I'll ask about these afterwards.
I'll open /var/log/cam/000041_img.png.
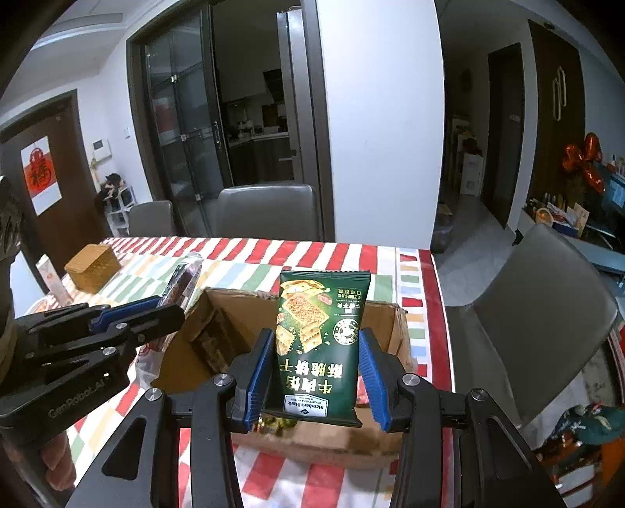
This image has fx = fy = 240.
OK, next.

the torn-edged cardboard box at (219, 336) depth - 280 millimeters.
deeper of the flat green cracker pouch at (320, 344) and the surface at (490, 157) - The surface at (490, 157).
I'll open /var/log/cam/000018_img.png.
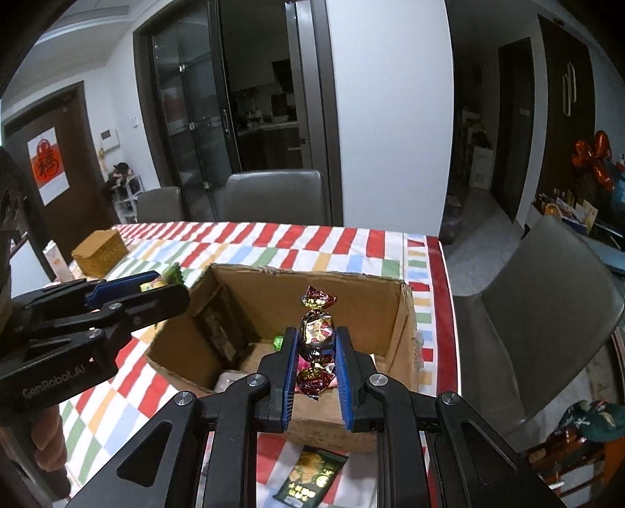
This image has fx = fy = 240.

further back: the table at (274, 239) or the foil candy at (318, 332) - The table.
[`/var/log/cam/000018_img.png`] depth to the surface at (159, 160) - 1565 millimeters.
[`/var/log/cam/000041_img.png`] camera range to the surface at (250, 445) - 228 millimeters.
